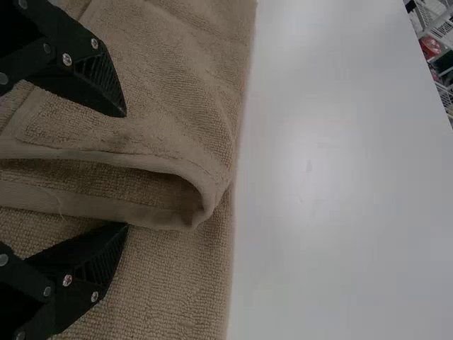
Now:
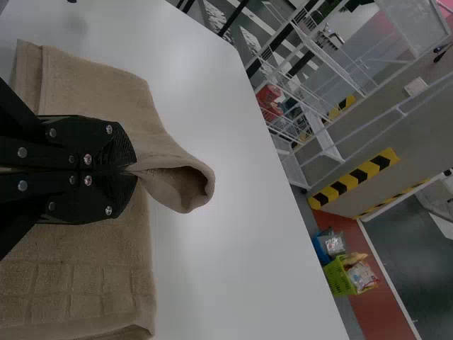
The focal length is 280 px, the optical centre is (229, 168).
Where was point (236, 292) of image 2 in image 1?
out of view
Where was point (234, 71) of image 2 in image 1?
[393, 19]
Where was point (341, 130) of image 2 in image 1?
out of view
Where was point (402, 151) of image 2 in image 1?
out of view
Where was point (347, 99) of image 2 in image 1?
out of view
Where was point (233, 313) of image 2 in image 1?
out of view
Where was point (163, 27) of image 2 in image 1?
out of view
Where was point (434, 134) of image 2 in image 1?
out of view
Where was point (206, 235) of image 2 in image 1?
[349, 327]
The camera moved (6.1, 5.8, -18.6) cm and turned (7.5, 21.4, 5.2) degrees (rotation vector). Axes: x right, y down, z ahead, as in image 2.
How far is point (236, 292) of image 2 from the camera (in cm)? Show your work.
Same point in image 1: out of view, so can't triangulate
Depth by eye ~ 39.8 cm
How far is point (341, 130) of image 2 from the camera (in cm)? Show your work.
Same point in image 1: out of view, so can't triangulate
Depth by eye ~ 242.2 cm
